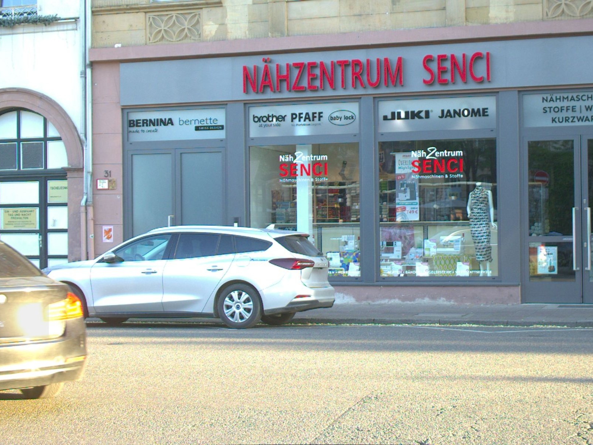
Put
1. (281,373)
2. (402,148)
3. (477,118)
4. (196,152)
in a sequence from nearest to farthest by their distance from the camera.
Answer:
1. (281,373)
2. (477,118)
3. (196,152)
4. (402,148)

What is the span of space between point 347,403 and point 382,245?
12.1 metres

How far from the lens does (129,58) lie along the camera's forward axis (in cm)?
2315

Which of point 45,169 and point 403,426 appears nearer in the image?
point 403,426

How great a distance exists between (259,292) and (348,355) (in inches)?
175

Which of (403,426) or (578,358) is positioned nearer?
(403,426)

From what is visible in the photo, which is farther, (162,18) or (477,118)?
(162,18)

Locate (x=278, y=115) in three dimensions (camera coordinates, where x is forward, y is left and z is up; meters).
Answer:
(22.63, 0.32, 1.90)

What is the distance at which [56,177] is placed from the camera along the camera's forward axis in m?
24.1

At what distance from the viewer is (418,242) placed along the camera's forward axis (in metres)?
22.9

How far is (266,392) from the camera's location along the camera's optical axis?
1052 centimetres

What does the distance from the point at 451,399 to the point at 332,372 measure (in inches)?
82.8

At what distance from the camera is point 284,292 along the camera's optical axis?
17.7 m

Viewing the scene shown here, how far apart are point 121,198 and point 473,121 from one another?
6.65 m

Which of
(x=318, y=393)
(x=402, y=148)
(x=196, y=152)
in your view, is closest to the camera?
(x=318, y=393)

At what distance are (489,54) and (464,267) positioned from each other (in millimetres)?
3747

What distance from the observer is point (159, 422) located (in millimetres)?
9226

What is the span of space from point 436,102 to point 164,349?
28.9 feet

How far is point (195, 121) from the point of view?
75.9ft

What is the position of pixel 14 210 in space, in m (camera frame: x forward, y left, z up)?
(24.43, 5.41, 0.22)

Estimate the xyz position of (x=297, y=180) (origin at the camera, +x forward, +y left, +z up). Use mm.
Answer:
(25505, -13, 832)

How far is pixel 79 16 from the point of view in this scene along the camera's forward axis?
77.8 ft

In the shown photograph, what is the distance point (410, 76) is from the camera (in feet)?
70.5
